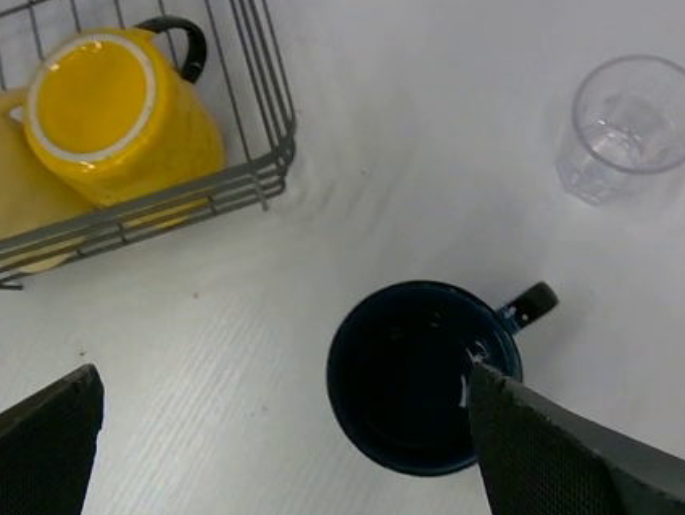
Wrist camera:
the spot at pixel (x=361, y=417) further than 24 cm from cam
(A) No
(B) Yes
B
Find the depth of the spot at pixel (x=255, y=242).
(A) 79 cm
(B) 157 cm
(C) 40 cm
C
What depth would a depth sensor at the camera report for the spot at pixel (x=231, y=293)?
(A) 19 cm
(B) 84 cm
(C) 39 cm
C
